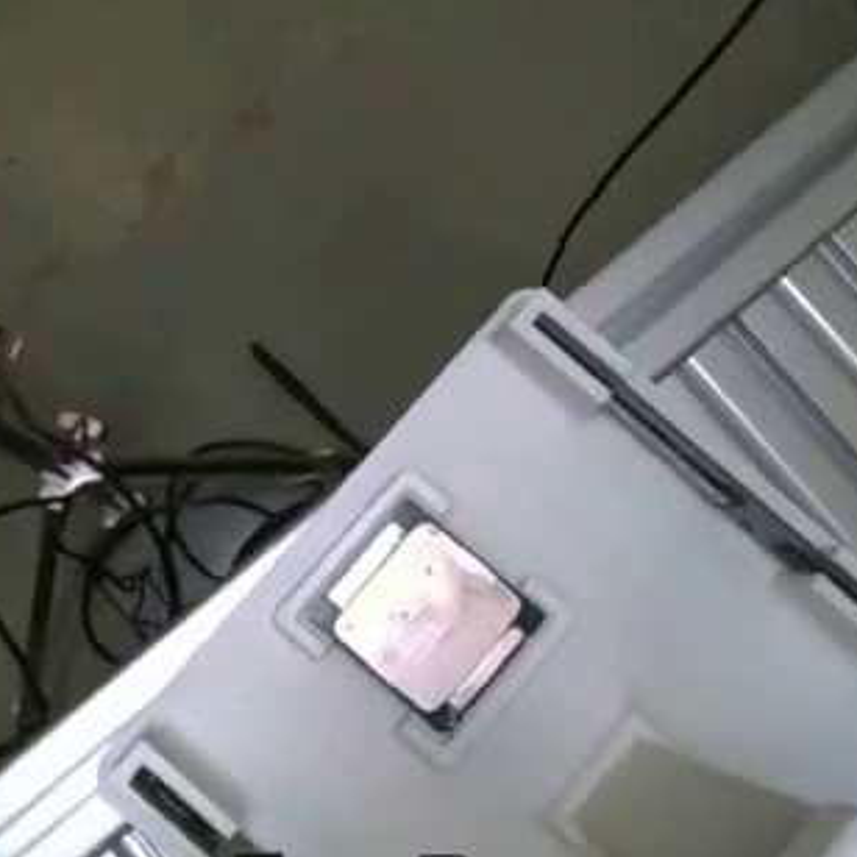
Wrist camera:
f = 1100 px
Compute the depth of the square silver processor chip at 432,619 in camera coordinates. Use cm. From the viewpoint of this photo, the square silver processor chip at 432,619 is 30.5 cm away.
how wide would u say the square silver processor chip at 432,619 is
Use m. To fit around the square silver processor chip at 432,619, the fingers should spread 0.050 m.
